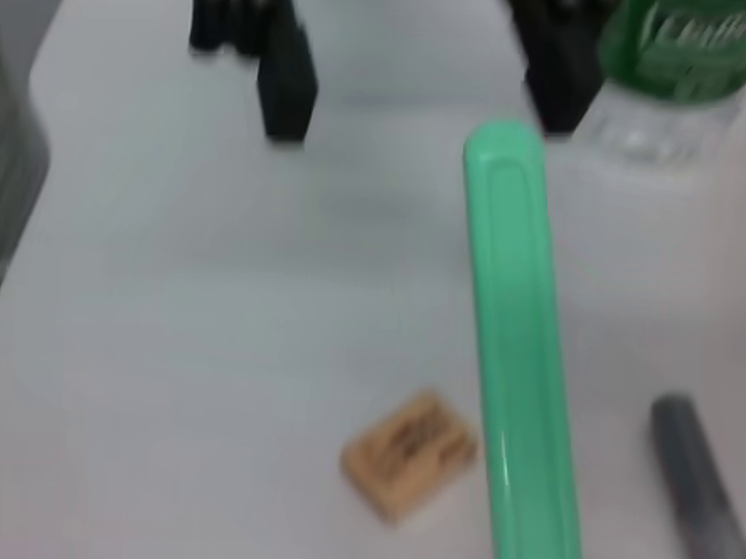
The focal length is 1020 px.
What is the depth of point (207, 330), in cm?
32.0
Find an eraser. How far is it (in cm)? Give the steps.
Pixel: (411, 457)
Edges: (361, 494), (459, 414)
Apparent size = √((459 − 361)² + (494 − 414)²) = 127 px
Actual size ≈ 3.5 cm
Distance = focal length × actual size ÷ apparent size = 1020 × 3.5 ÷ 127 = 28.1 cm
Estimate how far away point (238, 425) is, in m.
0.296
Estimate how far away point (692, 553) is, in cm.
26.0
